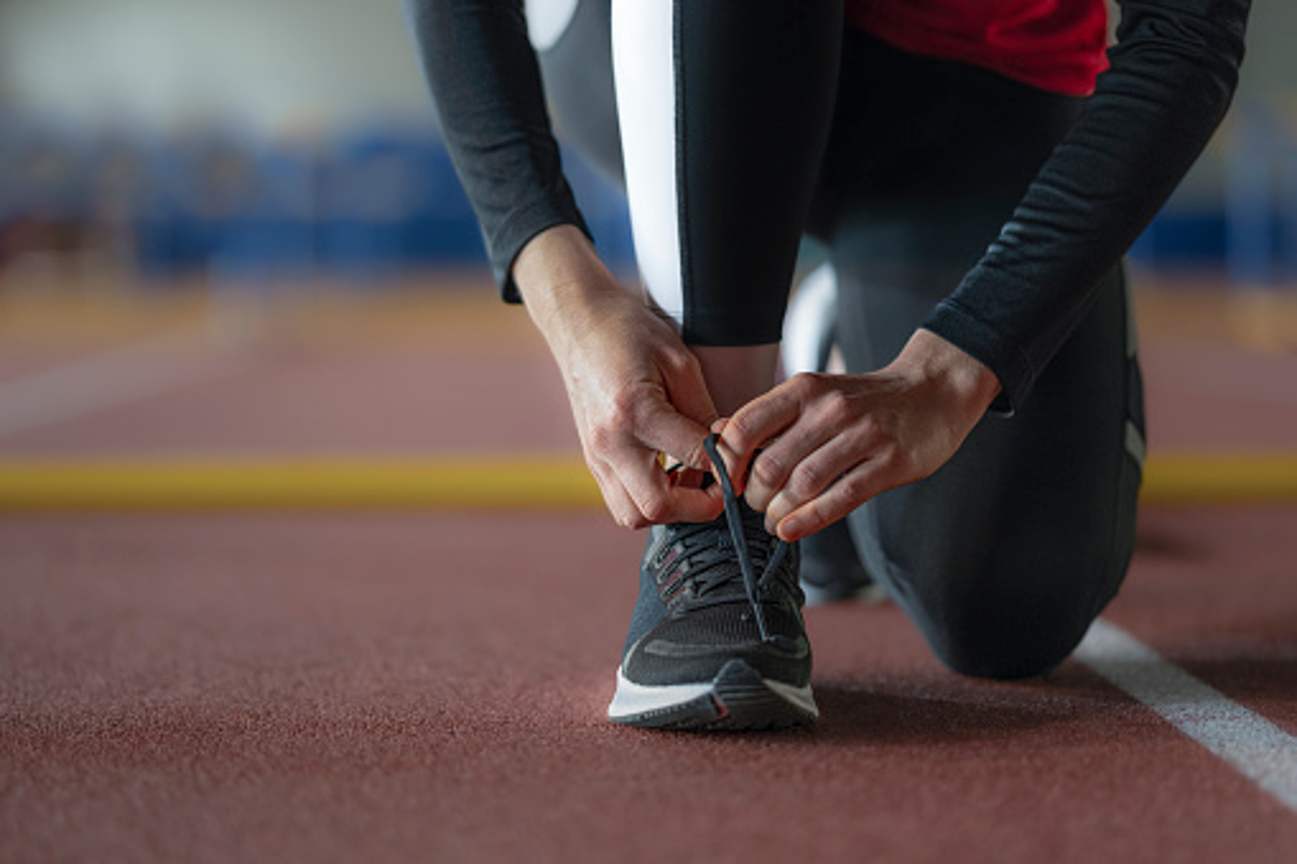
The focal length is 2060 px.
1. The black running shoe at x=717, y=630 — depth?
106.8 cm
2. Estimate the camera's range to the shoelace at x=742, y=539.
107.0 cm
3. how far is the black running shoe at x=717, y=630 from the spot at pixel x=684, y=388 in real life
12.7 cm
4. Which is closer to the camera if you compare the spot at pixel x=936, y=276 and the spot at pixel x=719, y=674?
the spot at pixel x=719, y=674
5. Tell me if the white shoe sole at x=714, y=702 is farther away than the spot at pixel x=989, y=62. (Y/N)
N
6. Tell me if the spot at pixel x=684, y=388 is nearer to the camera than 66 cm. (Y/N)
N
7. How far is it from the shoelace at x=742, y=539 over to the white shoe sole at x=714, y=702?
8.6 cm
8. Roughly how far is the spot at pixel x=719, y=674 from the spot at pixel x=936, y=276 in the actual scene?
34.0 cm
